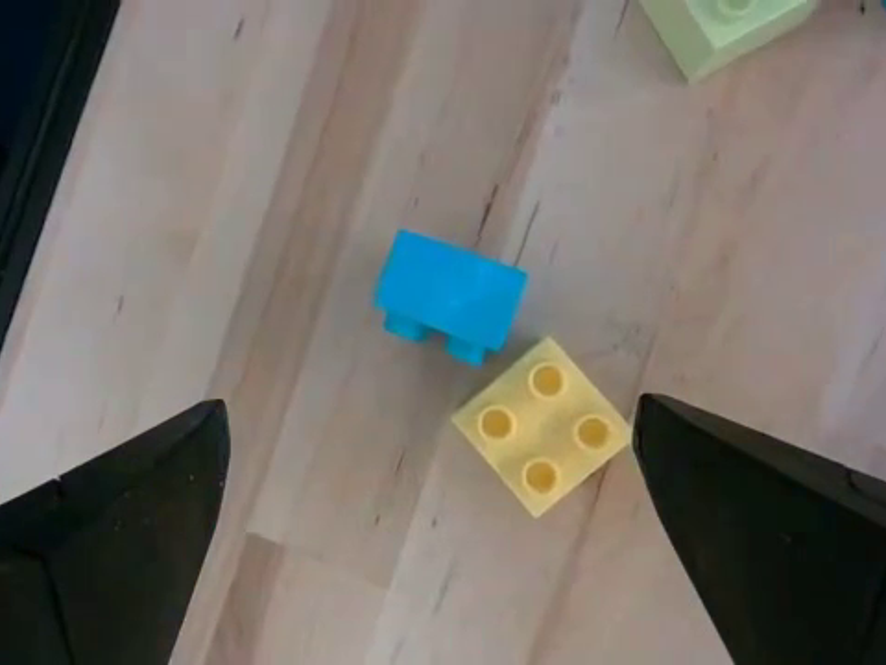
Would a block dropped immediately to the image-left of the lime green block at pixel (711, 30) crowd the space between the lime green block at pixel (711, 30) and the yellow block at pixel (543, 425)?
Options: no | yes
yes

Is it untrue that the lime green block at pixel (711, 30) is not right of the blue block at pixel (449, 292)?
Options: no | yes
yes

